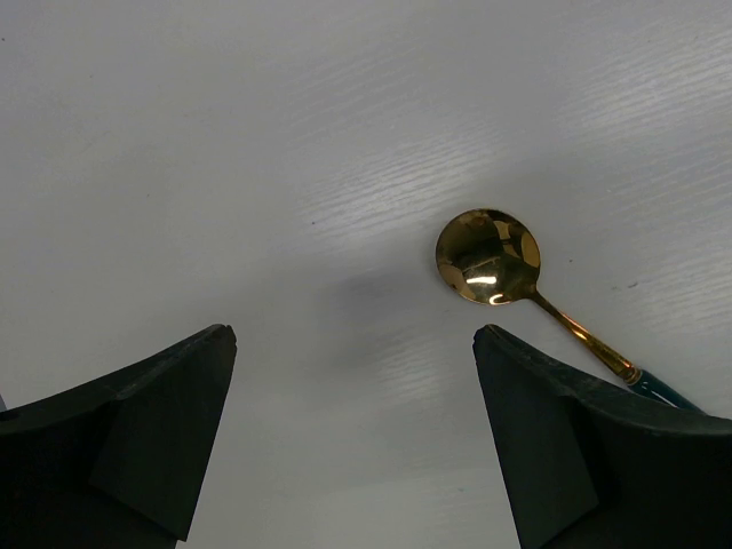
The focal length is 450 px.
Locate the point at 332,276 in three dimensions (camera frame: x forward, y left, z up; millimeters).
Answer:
(215, 18, 2)

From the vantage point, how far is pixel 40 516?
66 millimetres

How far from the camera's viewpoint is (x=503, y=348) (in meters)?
0.119

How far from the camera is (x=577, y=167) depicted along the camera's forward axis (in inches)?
7.18

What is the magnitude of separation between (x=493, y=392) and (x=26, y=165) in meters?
0.270

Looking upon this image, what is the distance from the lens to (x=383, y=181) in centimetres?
20.1

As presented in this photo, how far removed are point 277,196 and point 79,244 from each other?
122 millimetres

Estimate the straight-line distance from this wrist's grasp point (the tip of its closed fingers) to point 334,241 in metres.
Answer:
0.072

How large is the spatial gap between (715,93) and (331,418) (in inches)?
8.46

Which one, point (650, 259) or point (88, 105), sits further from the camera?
point (88, 105)

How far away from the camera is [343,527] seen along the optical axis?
0.239 m

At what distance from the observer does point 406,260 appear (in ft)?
0.673

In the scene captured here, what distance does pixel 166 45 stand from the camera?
8.38 inches

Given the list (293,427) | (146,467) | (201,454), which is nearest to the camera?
(146,467)

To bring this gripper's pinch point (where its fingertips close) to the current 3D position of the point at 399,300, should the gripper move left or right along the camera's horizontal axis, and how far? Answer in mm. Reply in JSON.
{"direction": "right", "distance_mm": 20}

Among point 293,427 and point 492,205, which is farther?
point 293,427

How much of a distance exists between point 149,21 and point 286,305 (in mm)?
152

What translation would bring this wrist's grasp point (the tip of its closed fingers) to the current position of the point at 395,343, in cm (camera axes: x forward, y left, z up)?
(6.4, -1.8, -1.4)

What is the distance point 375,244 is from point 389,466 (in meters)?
0.113

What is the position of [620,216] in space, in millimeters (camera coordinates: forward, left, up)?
(182, -103, 26)

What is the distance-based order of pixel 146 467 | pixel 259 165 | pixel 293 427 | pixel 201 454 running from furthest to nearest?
pixel 293 427, pixel 259 165, pixel 201 454, pixel 146 467

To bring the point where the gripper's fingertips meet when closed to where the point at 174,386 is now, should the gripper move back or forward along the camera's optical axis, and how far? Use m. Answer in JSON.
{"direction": "back", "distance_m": 0.043}

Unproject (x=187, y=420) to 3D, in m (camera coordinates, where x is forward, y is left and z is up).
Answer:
(0.114, 0.047, -0.036)

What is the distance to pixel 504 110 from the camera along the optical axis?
0.606ft

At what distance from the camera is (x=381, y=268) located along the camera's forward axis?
20.9 centimetres

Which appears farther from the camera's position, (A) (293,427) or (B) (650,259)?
(A) (293,427)

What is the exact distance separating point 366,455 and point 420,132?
15.9 cm
